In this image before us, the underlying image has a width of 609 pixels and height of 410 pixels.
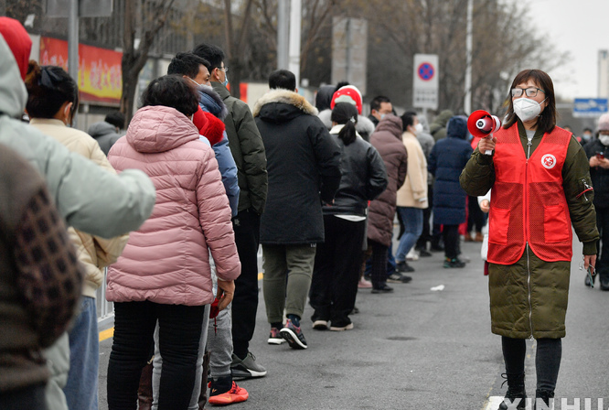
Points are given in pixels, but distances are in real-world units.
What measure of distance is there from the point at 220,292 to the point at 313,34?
52.7ft

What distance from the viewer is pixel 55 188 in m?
2.30

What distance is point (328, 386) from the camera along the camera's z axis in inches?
228

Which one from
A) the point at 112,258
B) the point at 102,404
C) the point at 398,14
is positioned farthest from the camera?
the point at 398,14

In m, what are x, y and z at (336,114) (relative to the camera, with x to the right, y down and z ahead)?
(0.27, -0.77, 7.86)

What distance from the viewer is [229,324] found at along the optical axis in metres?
5.27

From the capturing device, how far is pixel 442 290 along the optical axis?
10.1 meters

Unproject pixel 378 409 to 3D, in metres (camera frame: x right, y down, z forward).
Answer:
(0.42, 1.17, 5.23)

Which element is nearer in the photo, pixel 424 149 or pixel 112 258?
pixel 112 258

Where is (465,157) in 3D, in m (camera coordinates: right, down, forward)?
(2.12, -0.62, 12.03)

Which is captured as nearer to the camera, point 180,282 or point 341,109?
point 180,282

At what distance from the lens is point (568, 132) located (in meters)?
4.69

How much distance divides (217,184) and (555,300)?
1.84 m

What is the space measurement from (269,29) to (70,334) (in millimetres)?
18836

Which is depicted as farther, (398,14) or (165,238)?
(398,14)

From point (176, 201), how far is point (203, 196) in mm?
125

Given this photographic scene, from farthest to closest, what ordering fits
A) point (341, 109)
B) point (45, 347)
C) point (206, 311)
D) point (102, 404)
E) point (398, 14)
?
point (398, 14), point (341, 109), point (102, 404), point (206, 311), point (45, 347)

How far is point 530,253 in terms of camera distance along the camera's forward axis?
4707mm

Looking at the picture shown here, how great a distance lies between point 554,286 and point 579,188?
20.3 inches

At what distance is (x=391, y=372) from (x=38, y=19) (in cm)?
1165

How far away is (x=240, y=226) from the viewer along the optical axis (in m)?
5.77

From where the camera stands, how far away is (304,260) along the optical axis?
681 centimetres

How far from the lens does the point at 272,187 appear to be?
671 cm
